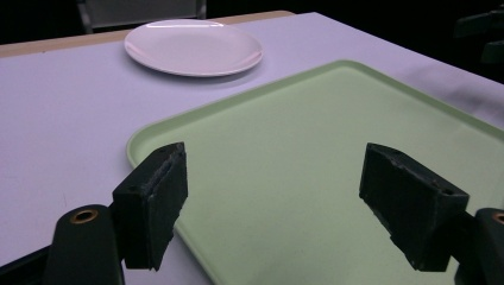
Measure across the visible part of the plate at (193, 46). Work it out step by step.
True size ~ 20.0 cm
Opposite edges: (125, 48), (262, 48)
Size in the image = 262 - 125 = 137 px
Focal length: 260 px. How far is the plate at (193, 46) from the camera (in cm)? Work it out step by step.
Depth = focal length * true size / size in the image = 260 * 20.0 / 137 = 38.0 cm
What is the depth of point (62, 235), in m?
0.057
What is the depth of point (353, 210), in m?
0.217
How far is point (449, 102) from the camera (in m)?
0.393
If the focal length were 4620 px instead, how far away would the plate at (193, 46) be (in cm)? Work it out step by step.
Depth = focal length * true size / size in the image = 4620 * 20.0 / 137 = 674.5 cm
